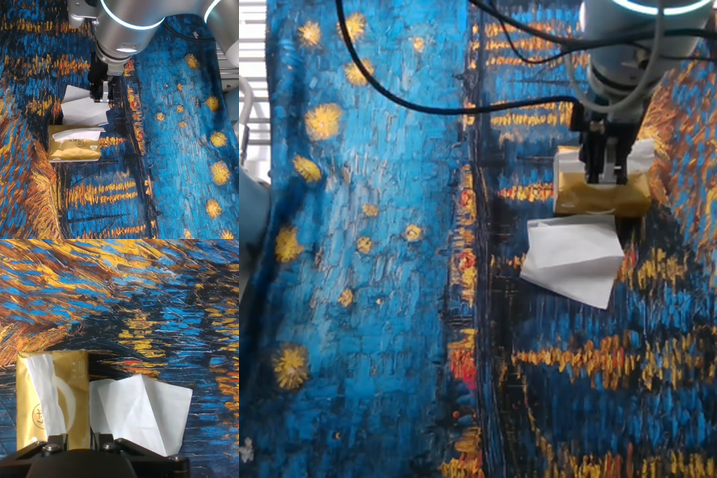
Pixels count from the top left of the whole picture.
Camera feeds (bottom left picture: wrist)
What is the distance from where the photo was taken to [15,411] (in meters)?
0.393

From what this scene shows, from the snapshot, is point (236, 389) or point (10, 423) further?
point (236, 389)

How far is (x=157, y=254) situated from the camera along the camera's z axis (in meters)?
0.432

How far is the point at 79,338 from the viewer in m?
0.412

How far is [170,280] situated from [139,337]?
3.59 inches

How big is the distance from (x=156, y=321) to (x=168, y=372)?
7.2 cm

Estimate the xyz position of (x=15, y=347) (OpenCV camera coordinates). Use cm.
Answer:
(-14.3, -1.5, 40.0)

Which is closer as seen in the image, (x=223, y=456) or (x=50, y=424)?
(x=50, y=424)

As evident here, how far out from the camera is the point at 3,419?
1.284ft

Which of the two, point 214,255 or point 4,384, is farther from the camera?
point 214,255

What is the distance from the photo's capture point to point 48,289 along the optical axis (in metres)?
0.411

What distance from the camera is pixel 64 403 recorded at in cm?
33.6

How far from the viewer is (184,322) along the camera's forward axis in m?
0.429

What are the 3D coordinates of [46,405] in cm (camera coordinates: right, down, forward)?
(-7.3, 4.7, 29.3)

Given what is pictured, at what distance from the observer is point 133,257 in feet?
1.403

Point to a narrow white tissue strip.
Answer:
(47, 395)

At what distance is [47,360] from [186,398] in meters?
0.204

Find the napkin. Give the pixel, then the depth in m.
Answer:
[147,413], 0.385 m

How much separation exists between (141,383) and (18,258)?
0.794ft
